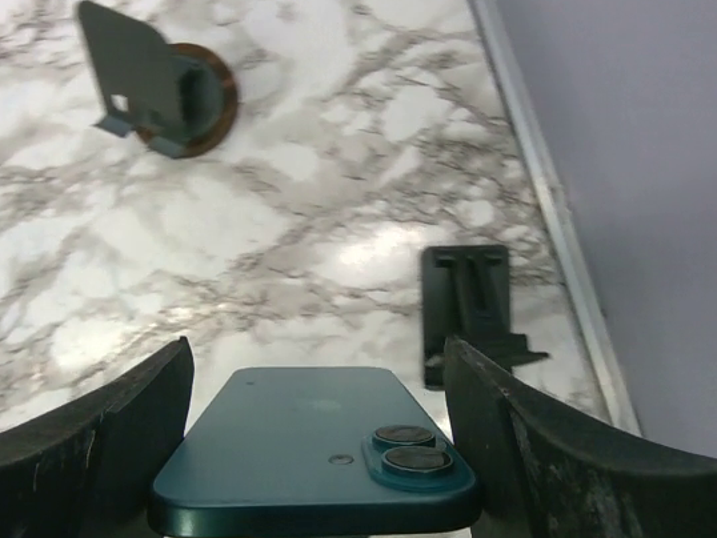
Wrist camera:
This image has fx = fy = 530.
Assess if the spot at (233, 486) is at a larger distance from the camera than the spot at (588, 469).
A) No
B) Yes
B) Yes
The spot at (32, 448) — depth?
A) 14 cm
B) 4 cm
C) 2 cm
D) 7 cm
D) 7 cm
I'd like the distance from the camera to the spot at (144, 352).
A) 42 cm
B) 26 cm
A) 42 cm
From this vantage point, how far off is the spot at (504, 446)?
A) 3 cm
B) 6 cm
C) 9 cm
C) 9 cm
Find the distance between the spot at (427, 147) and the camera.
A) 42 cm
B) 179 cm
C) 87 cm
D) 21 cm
A) 42 cm
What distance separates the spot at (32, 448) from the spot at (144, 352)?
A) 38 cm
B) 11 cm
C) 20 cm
A) 38 cm
